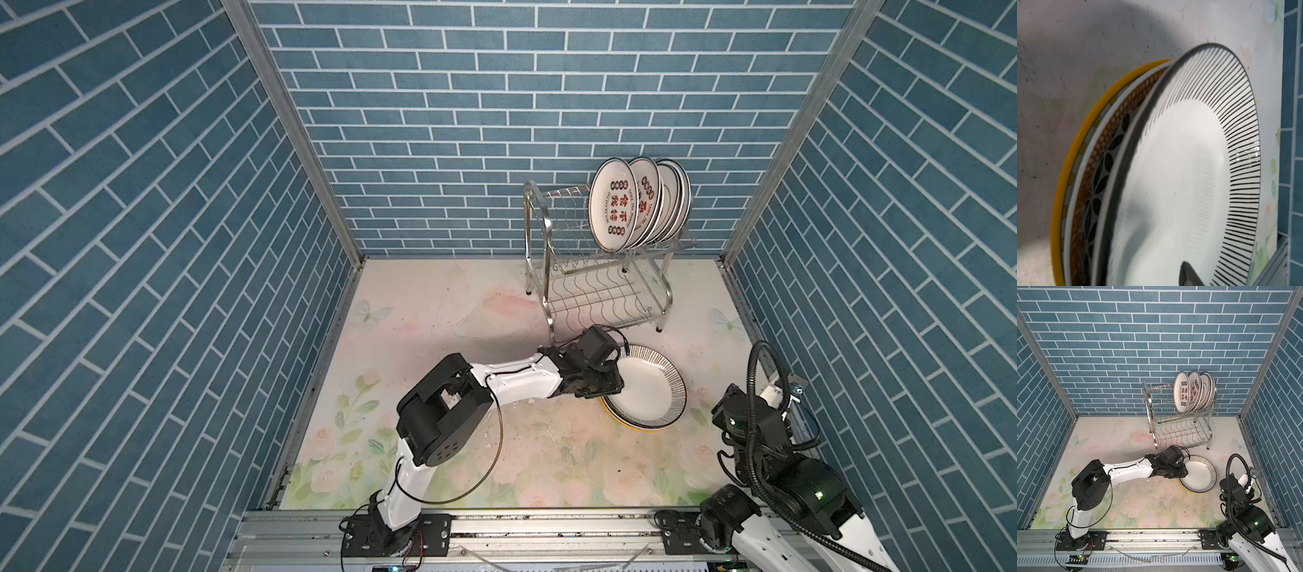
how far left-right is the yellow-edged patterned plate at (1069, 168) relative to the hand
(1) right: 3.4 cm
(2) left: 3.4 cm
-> (2) left: 3.4 cm
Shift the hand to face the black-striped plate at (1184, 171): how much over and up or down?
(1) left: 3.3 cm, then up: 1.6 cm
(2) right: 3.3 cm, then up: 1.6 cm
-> (2) right: 3.3 cm, then up: 1.6 cm
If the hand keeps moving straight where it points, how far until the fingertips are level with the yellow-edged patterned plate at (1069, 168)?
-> 1.0 cm
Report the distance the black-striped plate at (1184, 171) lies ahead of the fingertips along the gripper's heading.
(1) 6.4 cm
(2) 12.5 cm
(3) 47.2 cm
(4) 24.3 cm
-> (1) 6.4 cm
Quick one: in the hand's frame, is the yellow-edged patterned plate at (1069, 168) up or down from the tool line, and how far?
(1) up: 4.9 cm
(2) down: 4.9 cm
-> (1) up: 4.9 cm
